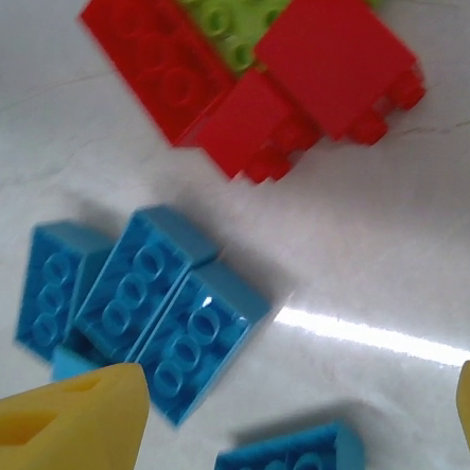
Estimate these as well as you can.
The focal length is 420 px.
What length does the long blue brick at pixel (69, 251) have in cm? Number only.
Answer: 6.5
